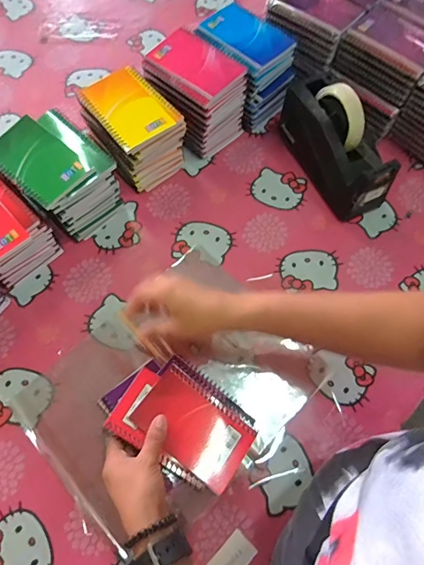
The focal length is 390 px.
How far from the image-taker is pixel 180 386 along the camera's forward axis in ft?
1.527

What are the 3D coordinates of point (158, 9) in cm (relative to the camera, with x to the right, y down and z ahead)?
(-10.9, -55.0, 78.9)

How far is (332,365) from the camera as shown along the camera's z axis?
1.672 ft

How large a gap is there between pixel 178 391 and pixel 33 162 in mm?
341

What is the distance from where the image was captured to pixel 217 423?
0.453m

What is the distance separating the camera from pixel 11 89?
68.1 cm

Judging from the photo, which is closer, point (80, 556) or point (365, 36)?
point (80, 556)

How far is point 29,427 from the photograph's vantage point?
1.509ft

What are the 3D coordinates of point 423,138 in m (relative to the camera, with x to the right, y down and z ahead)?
(0.331, -0.225, 0.623)

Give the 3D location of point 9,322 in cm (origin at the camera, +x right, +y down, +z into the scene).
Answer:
(-27.3, 5.4, 51.4)

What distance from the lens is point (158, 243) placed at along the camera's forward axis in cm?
57.0

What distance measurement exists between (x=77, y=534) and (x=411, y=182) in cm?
67.9

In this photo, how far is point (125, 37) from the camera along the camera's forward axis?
750mm

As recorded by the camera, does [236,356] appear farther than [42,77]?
No

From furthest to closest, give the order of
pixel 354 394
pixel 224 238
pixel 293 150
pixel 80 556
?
pixel 293 150 > pixel 224 238 > pixel 354 394 > pixel 80 556

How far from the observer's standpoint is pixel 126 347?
1.680ft

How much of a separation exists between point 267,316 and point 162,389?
0.162m

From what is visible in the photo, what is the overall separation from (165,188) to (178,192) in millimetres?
22

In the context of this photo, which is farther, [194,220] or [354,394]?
[194,220]

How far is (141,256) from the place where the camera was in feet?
1.841

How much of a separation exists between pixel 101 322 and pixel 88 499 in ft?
0.690

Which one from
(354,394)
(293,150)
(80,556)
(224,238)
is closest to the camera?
(80,556)

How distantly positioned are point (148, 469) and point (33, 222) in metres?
0.321
